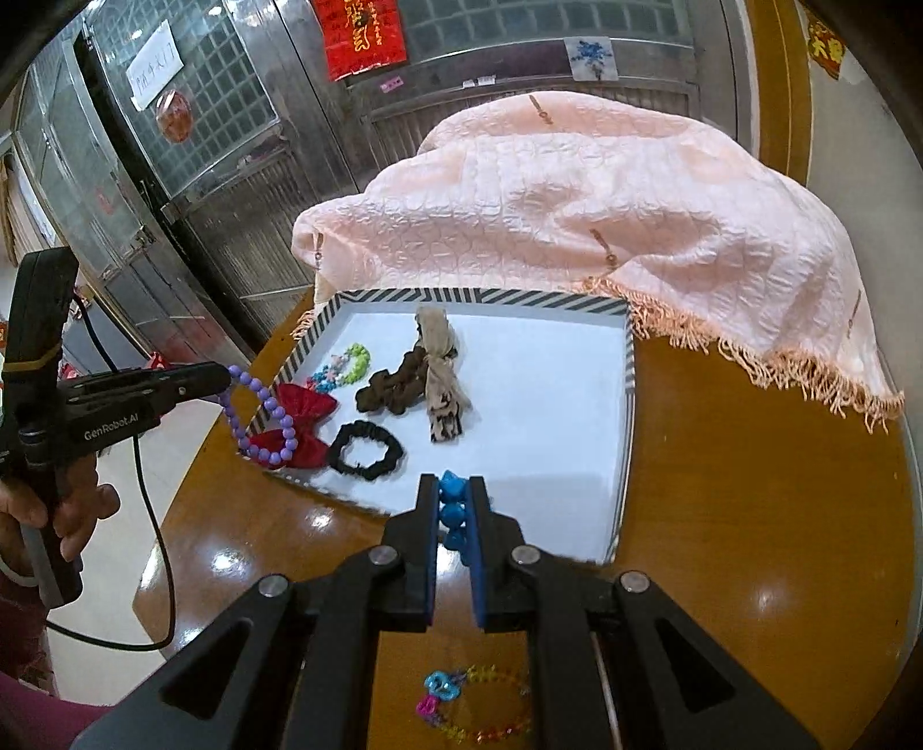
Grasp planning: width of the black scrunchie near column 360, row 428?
48 millimeters

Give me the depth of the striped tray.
309 millimeters

